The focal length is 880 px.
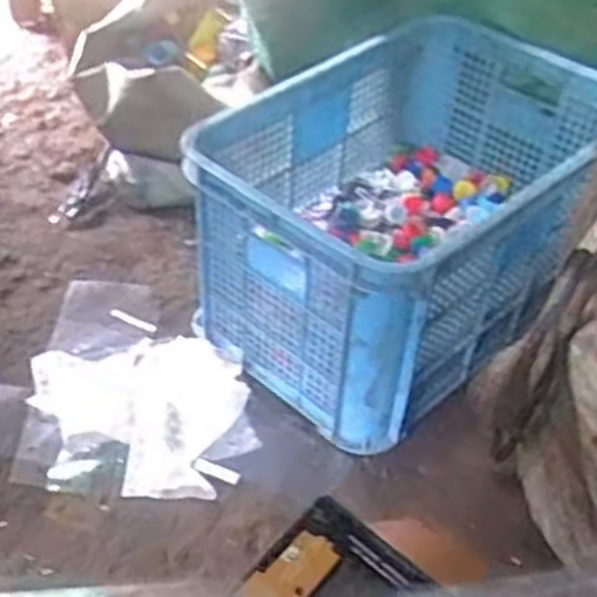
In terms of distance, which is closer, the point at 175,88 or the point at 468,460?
the point at 468,460

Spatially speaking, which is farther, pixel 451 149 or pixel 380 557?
pixel 451 149

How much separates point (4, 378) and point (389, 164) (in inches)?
25.09

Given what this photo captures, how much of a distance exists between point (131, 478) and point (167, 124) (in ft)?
1.995

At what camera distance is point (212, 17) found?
1.549 meters

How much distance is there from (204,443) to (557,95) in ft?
2.064

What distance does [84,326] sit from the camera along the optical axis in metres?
1.218

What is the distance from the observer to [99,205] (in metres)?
1.426

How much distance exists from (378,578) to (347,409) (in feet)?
1.978

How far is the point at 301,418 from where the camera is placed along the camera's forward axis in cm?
110.5

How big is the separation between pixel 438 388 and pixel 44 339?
0.537 m

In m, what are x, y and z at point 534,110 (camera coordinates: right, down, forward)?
(0.308, -0.243, 1.211)

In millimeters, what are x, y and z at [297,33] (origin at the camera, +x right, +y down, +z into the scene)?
(-3, -386, 1341)

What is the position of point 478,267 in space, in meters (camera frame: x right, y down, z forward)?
(0.212, -0.035, 1.070)

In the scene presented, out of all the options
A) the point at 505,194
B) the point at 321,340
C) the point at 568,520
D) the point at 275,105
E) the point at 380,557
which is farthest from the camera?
the point at 505,194

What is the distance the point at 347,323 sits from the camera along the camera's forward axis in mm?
959

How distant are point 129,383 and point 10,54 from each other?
0.917m

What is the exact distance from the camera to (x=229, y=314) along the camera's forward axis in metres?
1.137

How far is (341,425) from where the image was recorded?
3.504 feet

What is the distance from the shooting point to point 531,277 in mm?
1111

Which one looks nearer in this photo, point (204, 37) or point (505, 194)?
point (505, 194)

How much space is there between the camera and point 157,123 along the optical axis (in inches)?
54.82

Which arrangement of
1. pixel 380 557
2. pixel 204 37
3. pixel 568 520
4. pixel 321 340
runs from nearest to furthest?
pixel 380 557 < pixel 568 520 < pixel 321 340 < pixel 204 37
